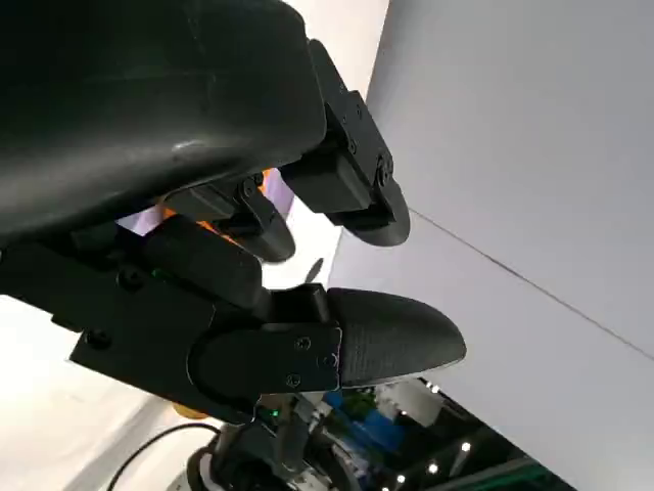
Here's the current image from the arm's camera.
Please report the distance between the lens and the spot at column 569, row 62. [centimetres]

37.6 cm from the camera.

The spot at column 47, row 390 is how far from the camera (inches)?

I'd say 10.8 in.

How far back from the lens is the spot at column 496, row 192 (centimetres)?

That's 50.2 cm.

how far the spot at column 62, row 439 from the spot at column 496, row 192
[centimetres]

approx 51.2 cm

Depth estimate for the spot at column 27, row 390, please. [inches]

10.1 in.

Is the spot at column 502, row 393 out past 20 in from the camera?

Yes.

